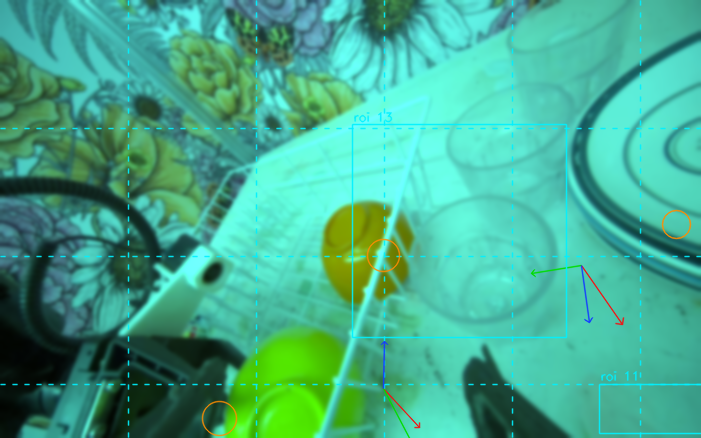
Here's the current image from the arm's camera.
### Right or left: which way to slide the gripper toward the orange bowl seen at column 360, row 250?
Right, I think.

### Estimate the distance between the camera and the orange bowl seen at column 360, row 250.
23.5 cm from the camera.

